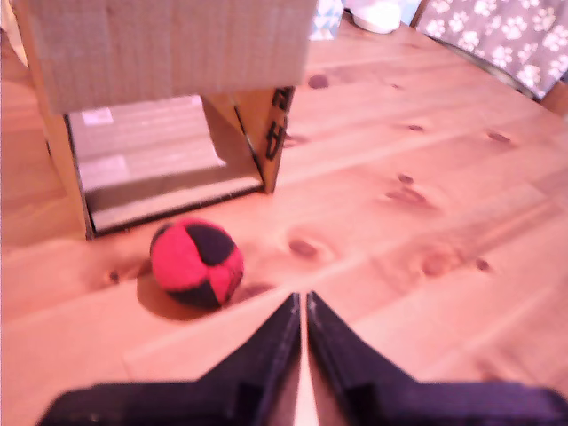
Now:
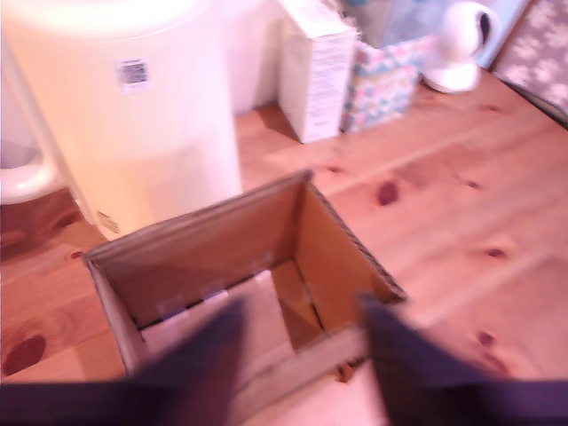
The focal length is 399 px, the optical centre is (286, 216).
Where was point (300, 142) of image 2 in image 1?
hidden
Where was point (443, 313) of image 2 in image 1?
[365, 158]
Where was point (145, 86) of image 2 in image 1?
out of view
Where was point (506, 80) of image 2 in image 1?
[427, 33]
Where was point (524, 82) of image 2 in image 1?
[441, 34]
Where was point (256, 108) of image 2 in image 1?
hidden
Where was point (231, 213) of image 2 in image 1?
out of view
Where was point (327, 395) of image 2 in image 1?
[248, 198]
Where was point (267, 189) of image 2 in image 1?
out of view
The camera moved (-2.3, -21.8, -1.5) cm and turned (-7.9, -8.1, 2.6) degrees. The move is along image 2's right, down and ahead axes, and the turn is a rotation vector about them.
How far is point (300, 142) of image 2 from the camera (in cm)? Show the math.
In image 1: hidden, so can't triangulate
Estimated depth ≈ 54.0 cm
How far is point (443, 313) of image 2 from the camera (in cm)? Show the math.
In image 1: (365, 158)
Lens distortion: small
Corrected for the turn = (365, 158) rotated by (7.9, 8.1, -2.6) degrees = (425, 92)
Shift in y = 92 - 313 = -221 px
Pixels from centre = 92 - 216 = -124 px
Depth = (focal length * move down - pixels from centre * move ahead) / shift = (399 * (-21.8) - (-124) * (-1.5)) / (-221) = (-8698.2 - 186) / (-221) = -8884.2 / (-221) = 40.2 cm
